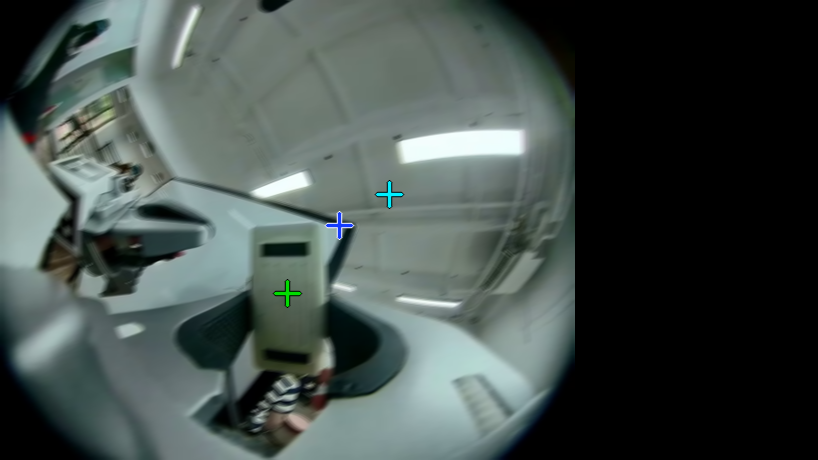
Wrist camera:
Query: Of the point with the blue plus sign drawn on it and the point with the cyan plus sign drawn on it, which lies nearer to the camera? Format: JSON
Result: {"answer": "point with the blue plus sign drawn on it"}
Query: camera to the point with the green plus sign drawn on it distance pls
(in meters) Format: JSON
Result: {"answer_m": 0.07}
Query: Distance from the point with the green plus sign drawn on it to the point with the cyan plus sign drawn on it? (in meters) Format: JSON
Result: {"answer_m": 2.38}
